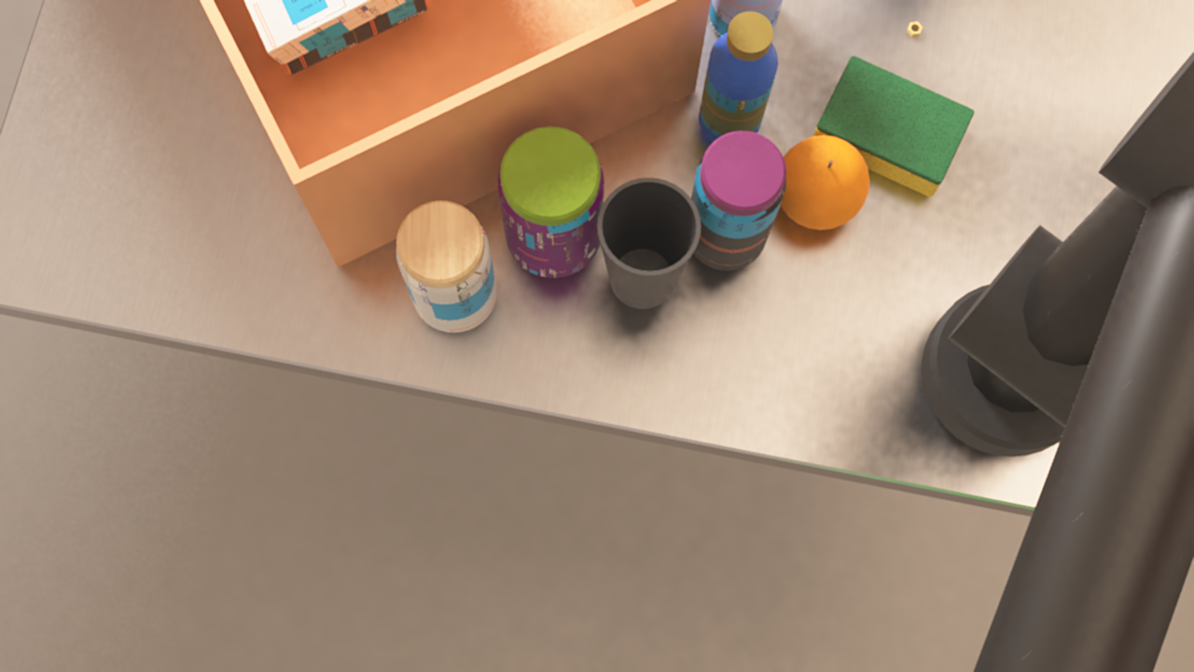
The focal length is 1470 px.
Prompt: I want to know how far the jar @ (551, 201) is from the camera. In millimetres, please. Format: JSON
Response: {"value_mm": 963}

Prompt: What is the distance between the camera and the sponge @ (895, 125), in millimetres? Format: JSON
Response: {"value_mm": 1080}

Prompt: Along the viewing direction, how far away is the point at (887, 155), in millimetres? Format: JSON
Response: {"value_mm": 1074}

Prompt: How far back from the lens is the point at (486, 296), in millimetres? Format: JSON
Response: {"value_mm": 1026}

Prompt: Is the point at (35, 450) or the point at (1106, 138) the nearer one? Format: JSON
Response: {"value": "point at (1106, 138)"}

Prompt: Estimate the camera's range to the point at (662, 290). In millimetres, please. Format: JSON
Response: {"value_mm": 1023}

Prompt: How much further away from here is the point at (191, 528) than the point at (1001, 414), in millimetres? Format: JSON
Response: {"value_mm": 823}

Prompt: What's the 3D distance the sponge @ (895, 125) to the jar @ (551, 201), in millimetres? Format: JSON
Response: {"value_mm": 283}

